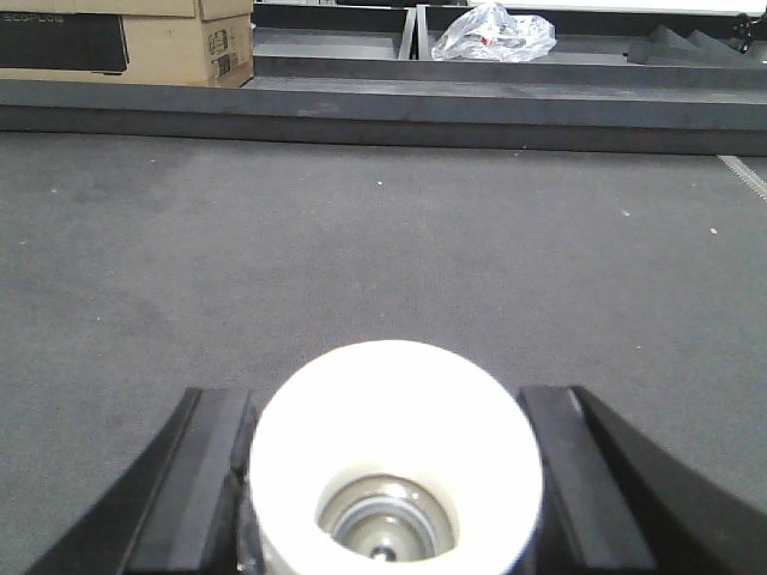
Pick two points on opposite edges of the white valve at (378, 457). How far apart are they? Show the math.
Real span ≈ 4.5 cm
Opposite edges: (249, 457), (539, 457)
Span in the image = 539 - 249 = 290 px
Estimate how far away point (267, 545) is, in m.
0.083
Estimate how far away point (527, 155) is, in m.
0.859
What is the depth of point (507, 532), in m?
0.082
